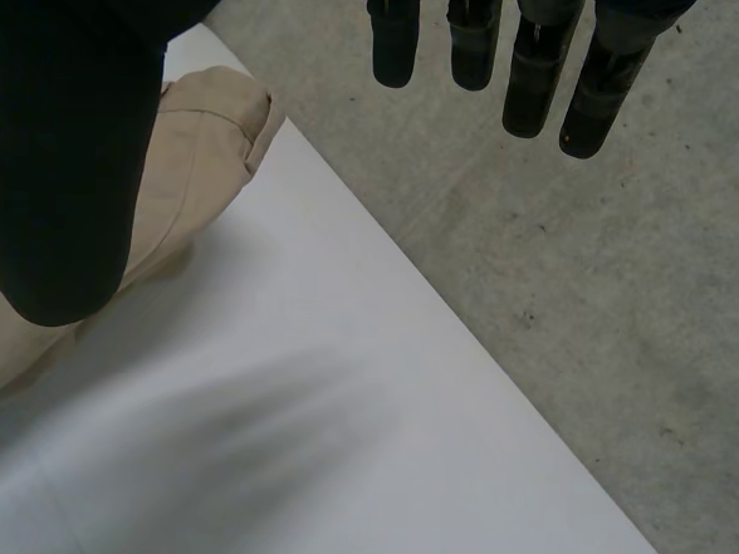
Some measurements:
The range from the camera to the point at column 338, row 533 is 388 mm.
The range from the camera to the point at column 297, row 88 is 808 mm.
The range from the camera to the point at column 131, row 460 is 337 mm.
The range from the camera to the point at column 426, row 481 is 469 mm.
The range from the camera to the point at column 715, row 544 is 560 mm.
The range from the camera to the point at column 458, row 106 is 672 mm.
